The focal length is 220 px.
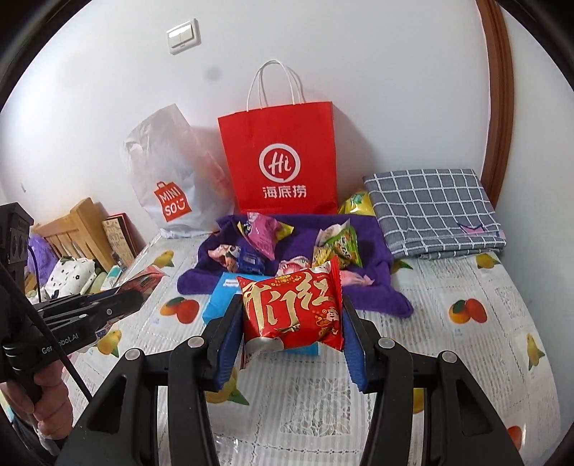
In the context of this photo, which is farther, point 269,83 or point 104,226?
point 104,226

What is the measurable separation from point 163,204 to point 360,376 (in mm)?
556

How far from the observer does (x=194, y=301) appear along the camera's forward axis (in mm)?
356

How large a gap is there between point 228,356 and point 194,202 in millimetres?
453

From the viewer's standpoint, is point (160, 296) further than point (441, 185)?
No

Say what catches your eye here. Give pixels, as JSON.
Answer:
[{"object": "wooden shelf", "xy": [71, 229]}]

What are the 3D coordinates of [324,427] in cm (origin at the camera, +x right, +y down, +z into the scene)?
(3.6, 20.3, 17.9)

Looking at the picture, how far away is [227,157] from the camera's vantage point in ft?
1.410

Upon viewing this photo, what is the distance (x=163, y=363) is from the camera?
6.5 cm

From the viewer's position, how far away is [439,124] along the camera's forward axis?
15.78 inches

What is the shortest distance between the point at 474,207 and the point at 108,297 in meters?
0.674

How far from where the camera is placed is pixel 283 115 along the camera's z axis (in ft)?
1.191

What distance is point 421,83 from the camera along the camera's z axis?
0.348 metres

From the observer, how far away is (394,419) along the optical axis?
0.132ft

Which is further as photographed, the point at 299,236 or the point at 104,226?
the point at 104,226

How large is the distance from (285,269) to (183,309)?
0.635 feet

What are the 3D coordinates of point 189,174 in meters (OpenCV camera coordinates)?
(-0.220, -0.149, 0.424)

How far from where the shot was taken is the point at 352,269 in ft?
1.232
